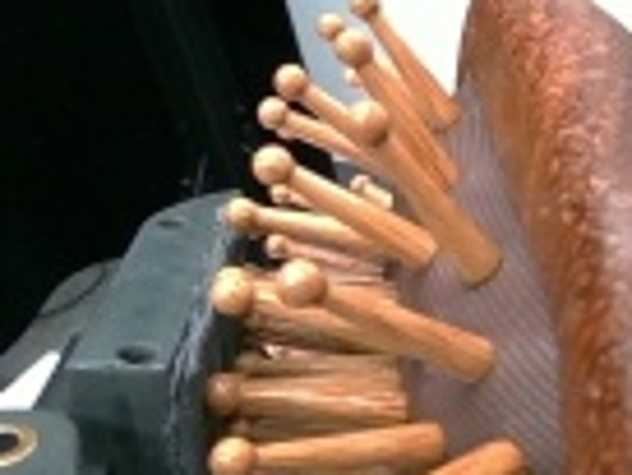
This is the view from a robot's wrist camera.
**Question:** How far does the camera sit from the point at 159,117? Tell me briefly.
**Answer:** The point at 159,117 appears at a camera distance of 1.636m.

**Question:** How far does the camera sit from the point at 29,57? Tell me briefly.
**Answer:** The point at 29,57 appears at a camera distance of 1.468m.

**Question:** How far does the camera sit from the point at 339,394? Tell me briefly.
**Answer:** The point at 339,394 appears at a camera distance of 0.092m.

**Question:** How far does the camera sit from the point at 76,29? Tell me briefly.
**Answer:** The point at 76,29 appears at a camera distance of 1.505m.

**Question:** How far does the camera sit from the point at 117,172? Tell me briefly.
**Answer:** The point at 117,172 appears at a camera distance of 1.621m.

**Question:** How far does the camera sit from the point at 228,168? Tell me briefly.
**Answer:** The point at 228,168 appears at a camera distance of 1.535m.

